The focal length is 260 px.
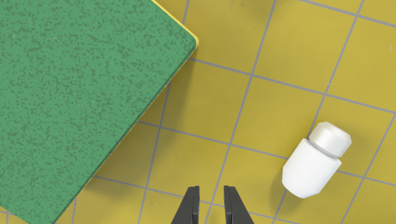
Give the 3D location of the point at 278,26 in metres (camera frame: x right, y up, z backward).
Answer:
(0.040, 0.042, -0.128)

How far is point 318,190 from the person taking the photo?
0.129 meters

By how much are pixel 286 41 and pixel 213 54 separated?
0.123ft

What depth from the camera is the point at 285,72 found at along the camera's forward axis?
0.134m

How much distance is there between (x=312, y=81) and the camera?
0.135 meters

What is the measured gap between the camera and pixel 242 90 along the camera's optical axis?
0.137 m

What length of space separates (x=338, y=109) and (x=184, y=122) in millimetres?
84

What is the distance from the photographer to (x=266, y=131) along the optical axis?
14.3cm

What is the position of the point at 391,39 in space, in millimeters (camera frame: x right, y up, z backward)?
(96, 37, -127)

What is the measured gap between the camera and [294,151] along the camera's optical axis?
13.7 cm

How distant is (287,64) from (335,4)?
0.114ft

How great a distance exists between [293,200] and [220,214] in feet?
0.147

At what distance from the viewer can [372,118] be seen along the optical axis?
0.139 m

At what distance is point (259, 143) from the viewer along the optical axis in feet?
0.477

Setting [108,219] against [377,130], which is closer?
[377,130]

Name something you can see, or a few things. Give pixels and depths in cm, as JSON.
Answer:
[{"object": "plug", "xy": [315, 160], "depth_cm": 12.5}, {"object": "sponge", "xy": [63, 86], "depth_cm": 10.2}]
